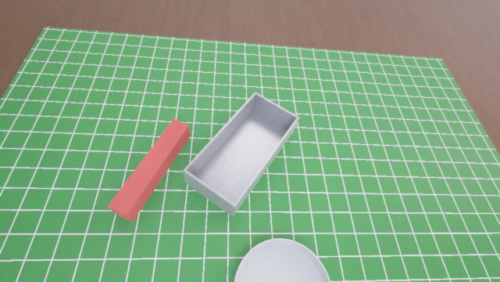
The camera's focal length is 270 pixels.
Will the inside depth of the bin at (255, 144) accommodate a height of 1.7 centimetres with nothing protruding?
Yes.
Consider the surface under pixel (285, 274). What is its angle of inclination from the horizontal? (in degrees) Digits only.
0
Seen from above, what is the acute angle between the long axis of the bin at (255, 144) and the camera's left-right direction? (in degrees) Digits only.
57
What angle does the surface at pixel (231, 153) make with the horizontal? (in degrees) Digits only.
0
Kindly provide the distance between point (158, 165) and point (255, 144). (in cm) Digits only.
12.0
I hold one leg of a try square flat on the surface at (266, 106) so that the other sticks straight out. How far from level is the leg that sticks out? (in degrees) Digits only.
0
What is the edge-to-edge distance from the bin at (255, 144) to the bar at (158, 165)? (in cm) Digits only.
2.6
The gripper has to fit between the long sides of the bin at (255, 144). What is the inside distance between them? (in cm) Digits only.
6.1
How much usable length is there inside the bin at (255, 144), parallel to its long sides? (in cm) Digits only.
13.4
